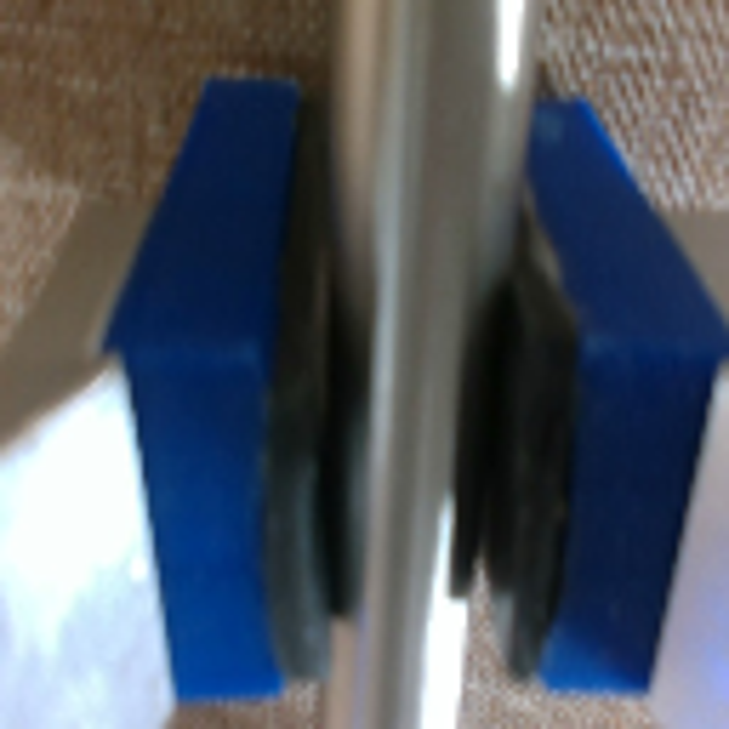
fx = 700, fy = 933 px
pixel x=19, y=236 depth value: 205 mm.
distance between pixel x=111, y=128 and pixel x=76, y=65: 14 mm.
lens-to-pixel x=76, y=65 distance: 189 mm.
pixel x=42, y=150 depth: 197 mm.
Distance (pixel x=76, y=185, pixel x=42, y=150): 11 mm.
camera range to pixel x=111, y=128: 194 mm.
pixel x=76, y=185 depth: 200 mm.
